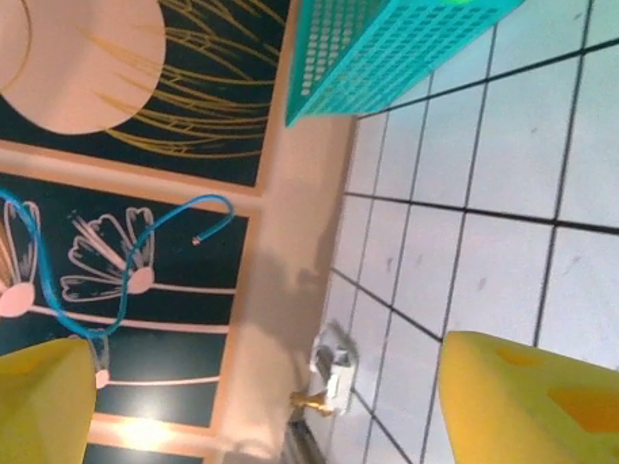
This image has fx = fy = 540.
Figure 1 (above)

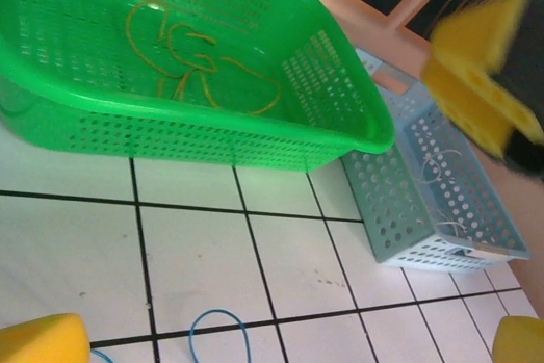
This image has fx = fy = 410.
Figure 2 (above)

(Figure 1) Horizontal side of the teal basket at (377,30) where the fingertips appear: left
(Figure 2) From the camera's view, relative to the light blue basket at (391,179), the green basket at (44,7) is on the left.
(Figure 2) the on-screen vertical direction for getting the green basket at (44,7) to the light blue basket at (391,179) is down
